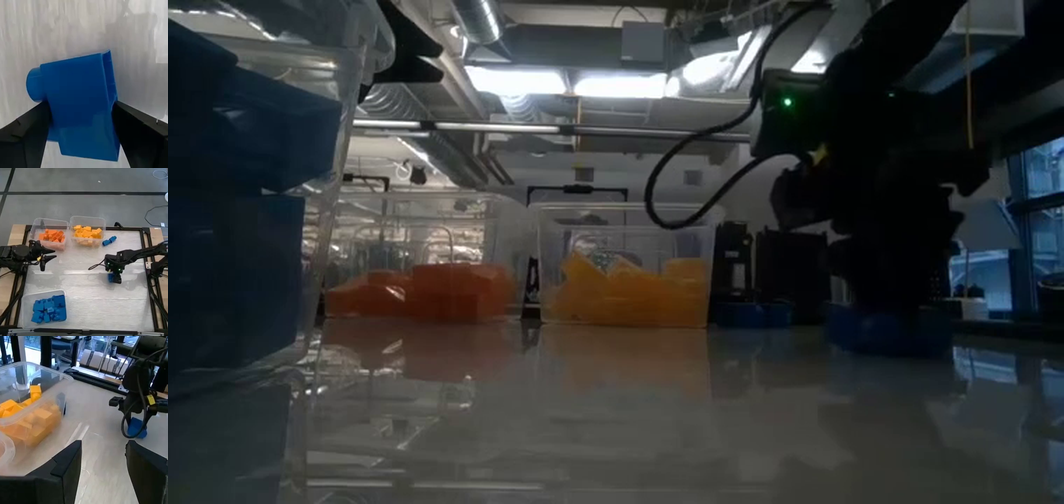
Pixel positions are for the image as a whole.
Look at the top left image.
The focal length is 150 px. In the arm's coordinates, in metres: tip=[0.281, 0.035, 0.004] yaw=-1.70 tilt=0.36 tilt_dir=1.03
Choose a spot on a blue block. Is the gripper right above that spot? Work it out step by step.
Blue block: pixel (78, 101)
Spot straight below the gripper: (80, 109)
Error right in the picture ≈ 0.004 m
Error up in the picture ≈ 0.014 m
Picture right, in the arm's axes = (cos(yaw), sin(yaw)) = (cos(-1.70), sin(-1.70)) = (-0.129, -0.992)
Picture up, in the arm's axes = (-sin(yaw), cos(yaw)) = (0.992, -0.129)
Move = error right × picture right + error up × picture up = 0.004 × (-0.129, -0.992) + 0.014 × (0.992, -0.129) = (0.013, -0.006) m
New position = tip + move = (0.281, 0.035) + (0.013, -0.006) = (0.294, 0.029) m
Distance to move = √(0.013² + (-0.006)²) = 0.014 m
Lined up (within 0.02 m)? 0.014 < 0.02, so yes
